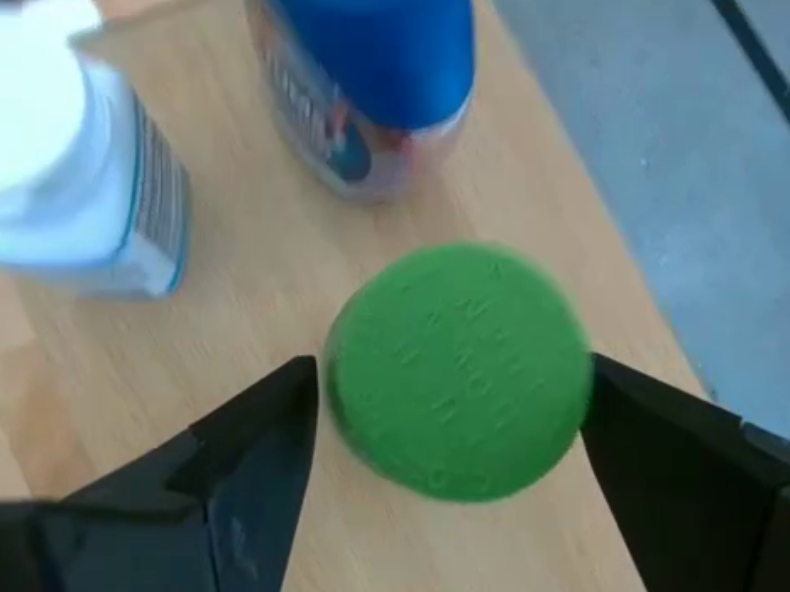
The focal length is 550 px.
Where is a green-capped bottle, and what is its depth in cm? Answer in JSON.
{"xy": [455, 394], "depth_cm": 8.7}
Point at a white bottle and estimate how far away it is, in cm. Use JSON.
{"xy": [46, 141], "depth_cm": 10.0}
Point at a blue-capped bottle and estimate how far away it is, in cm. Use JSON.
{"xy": [359, 82], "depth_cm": 12.1}
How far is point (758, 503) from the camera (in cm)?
6.1
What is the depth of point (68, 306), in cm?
17.3
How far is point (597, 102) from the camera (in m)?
1.250
